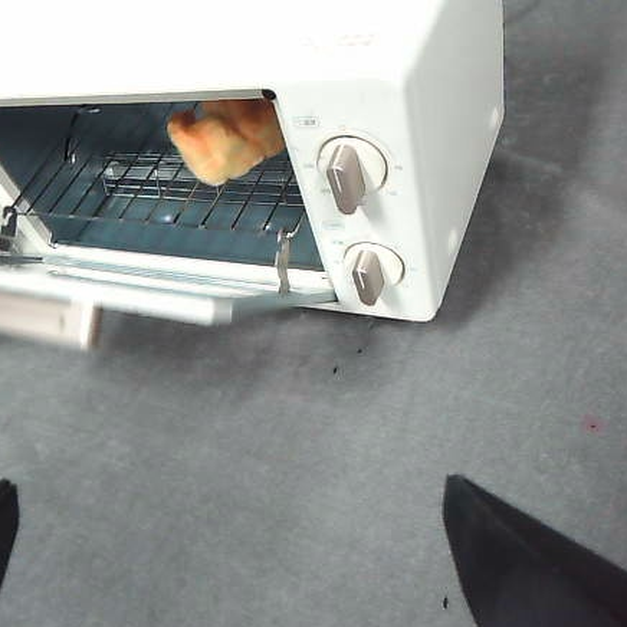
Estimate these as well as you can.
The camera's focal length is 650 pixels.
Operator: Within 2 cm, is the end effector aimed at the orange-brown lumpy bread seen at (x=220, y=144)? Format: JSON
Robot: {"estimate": false}
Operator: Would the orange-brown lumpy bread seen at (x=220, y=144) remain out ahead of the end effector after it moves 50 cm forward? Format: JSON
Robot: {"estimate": false}
